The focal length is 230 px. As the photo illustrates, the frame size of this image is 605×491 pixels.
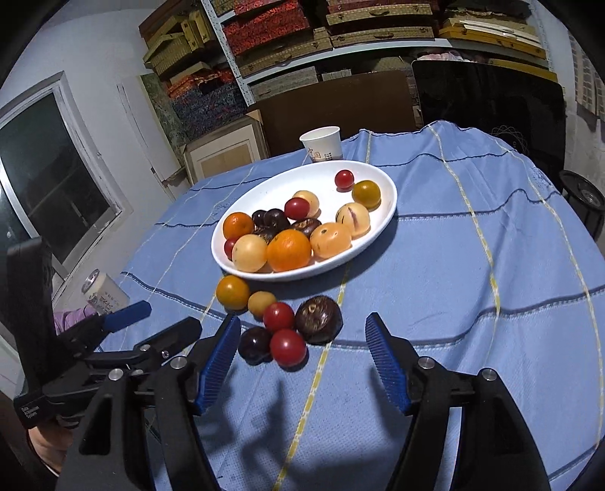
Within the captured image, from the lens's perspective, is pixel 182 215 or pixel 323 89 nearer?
pixel 182 215

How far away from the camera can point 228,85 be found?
109.3 cm

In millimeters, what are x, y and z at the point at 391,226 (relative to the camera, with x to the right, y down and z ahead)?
(105, -38, 265)

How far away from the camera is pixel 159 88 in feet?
3.517

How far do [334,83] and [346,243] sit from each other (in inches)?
44.26

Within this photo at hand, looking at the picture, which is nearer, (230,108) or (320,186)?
(320,186)

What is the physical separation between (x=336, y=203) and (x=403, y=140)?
10.48 inches

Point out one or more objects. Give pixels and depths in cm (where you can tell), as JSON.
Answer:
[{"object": "can", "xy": [103, 294]}, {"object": "paper cup", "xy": [322, 143], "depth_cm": 35.2}, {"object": "pale yellow fruit", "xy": [249, 252], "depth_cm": 23.5}, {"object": "white oval plate", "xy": [389, 211], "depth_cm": 23.3}, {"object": "small red tomato", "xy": [345, 178], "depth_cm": 32.6}]

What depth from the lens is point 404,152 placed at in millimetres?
393

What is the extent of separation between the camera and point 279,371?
0.183 metres

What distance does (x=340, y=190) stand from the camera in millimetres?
345

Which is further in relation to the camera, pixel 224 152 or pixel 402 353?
pixel 224 152

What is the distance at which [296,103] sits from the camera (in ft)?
3.436

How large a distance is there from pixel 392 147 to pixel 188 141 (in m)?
1.564

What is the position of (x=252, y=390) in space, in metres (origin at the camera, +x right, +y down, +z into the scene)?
(-0.045, 0.116, 0.175)

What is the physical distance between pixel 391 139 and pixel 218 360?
52.6 cm

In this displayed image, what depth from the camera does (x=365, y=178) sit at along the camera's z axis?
0.321 m

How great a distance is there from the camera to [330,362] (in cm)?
17.6
